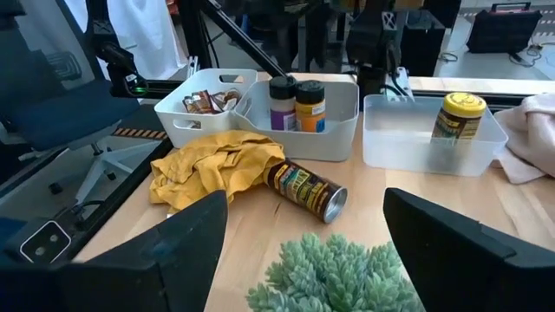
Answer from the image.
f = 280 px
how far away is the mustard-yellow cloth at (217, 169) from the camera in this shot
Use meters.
Roughly 0.376 meters from the viewpoint.

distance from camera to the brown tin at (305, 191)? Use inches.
I'd estimate 14.1 inches.

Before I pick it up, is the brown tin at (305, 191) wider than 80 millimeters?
No.

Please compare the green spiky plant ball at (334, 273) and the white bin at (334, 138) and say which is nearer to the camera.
The green spiky plant ball is nearer the lens.

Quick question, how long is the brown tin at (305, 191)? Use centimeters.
Approximately 11.0 centimeters.

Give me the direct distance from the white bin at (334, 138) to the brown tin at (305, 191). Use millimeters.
~113 millimeters

